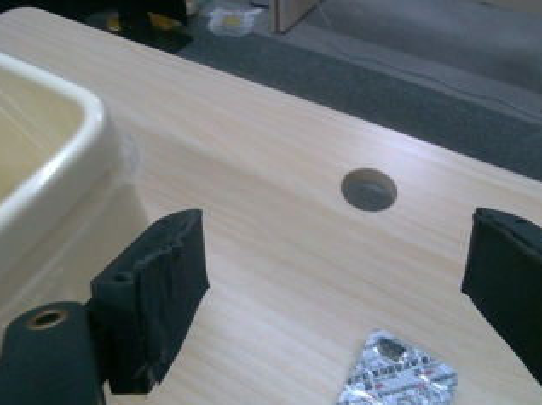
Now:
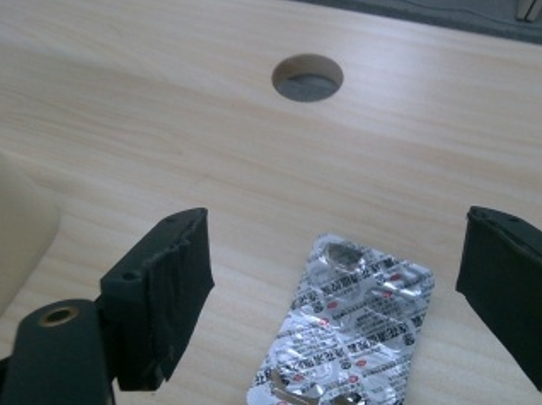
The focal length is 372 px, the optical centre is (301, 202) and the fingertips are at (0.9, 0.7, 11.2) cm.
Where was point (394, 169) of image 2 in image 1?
[433, 279]
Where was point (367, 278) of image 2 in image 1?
[407, 369]
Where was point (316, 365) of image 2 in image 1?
out of view
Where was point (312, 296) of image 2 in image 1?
[364, 376]
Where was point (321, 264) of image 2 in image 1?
[374, 352]
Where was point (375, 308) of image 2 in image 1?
[411, 394]
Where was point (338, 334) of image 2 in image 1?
out of view
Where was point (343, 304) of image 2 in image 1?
[387, 386]
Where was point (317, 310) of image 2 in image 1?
[367, 387]
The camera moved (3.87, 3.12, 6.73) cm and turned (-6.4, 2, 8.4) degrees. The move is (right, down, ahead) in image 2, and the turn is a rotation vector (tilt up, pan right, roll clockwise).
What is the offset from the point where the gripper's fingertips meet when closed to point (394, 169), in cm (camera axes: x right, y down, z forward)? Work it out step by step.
Same point in image 1: (433, 279)
Lens distortion: small
With the camera's turn undone = (433, 279) rotated by (6.4, -2, -8.4) degrees = (423, 217)
Parallax in y = 217 − 169 = 48 px
Pixels from centre = 217 − 202 = 15 px
Depth = (focal length × move down − pixels from centre × move ahead) ÷ parallax = (372 × 3.12 − 15 × 6.73) ÷ 48 = (1160.64 − 100.95) ÷ 48 = 1059.69 ÷ 48 = 22.1 cm
Right of the camera = (x − centre x) × depth ÷ focal length = (394 − 301) × 22.1 ÷ 372 = 5.5 cm
Down from the camera = (y − centre y) × depth ÷ focal length = (169 − 202) × 22.1 ÷ 372 = -2.0 cm
From the fingertips = (right, down, depth) − fingertips = (5.5, -2.0, 22.1) − (0.9, 0.7, 11.2) = (4.6, -2.7, 10.9) cm
If I closed now, would that point be between the fingertips? no
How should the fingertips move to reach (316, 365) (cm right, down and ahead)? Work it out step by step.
Same point in image 1: out of view, so can't triangulate
Estimated depth ≈ 15.0 cm
Right of the camera = (x − centre x) × depth ÷ focal length = (316 − 301) × 15.0 ÷ 372 = 0.6 cm
Down from the camera = (y − centre y) × depth ÷ focal length = (365 − 202) × 15.0 ÷ 372 = 6.6 cm
From the fingertips = (right, down, depth) − fingertips = (0.6, 6.6, 15.0) − (0.9, 0.7, 11.2) = (-0.3, 5.9, 3.8) cm
If I closed now, would that point be between the fingertips? no
